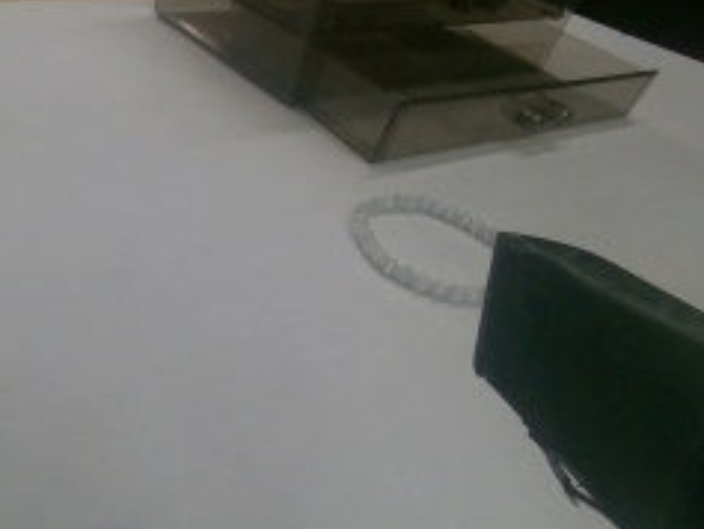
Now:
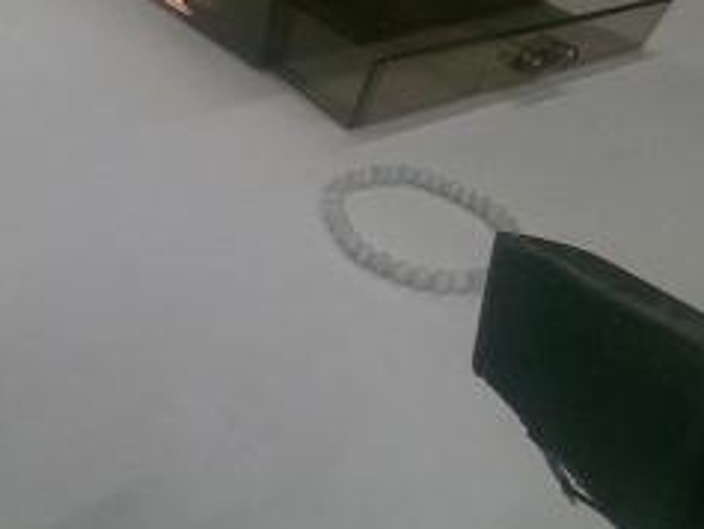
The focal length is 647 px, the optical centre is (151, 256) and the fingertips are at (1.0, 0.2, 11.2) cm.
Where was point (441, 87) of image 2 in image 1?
[452, 133]
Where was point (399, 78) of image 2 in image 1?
[417, 122]
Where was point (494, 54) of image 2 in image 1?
[499, 109]
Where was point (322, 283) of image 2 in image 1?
[352, 289]
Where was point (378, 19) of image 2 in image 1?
[397, 70]
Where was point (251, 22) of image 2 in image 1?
[284, 64]
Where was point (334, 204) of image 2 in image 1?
[361, 224]
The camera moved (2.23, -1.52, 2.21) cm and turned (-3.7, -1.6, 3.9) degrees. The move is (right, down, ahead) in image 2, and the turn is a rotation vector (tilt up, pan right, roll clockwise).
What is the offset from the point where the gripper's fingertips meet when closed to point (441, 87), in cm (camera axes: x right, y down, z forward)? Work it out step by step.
Same point in image 1: (452, 133)
Lens distortion: small
With the camera's turn undone = (452, 133) rotated by (3.7, 1.6, -3.9) degrees = (468, 66)
Parallax in x = 468 - 441 = 27 px
Pixels from centre = 468 - 151 = 317 px
Depth = (focal length × move right - pixels from centre × move ahead) / parallax = (647 × 2.23 - 317 × 2.21) / 27 = (1442.81 - 700.57) / 27 = 742.24 / 27 = 27.5 cm
Right of the camera = (x - centre x) × depth / focal length = (441 - 151) × 27.5 / 647 = 12.3 cm
Down from the camera = (y - centre y) × depth / focal length = (87 - 256) × 27.5 / 647 = -7.2 cm
From the fingertips = (right, down, depth) - fingertips = (12.3, -7.2, 27.5) - (1.0, 0.2, 11.2) = (11.3, -7.4, 16.3) cm
Between the fingers? no
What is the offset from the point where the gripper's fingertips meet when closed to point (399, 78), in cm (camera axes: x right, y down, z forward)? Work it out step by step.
Same point in image 1: (417, 122)
Lens distortion: small
With the camera's turn undone = (417, 122) rotated by (3.7, 1.6, -3.9) degrees = (432, 57)
Parallax in x = 432 - 399 = 33 px
Pixels from centre = 432 - 151 = 281 px
Depth = (focal length × move right - pixels from centre × move ahead) / parallax = (647 × 2.23 - 281 × 2.21) / 33 = (1442.81 - 621.01) / 33 = 821.8 / 33 = 24.9 cm
Right of the camera = (x - centre x) × depth / focal length = (399 - 151) × 24.9 / 647 = 9.5 cm
Down from the camera = (y - centre y) × depth / focal length = (78 - 256) × 24.9 / 647 = -6.9 cm
From the fingertips = (right, down, depth) - fingertips = (9.5, -6.9, 24.9) - (1.0, 0.2, 11.2) = (8.5, -7.1, 13.7) cm
Between the fingers? no
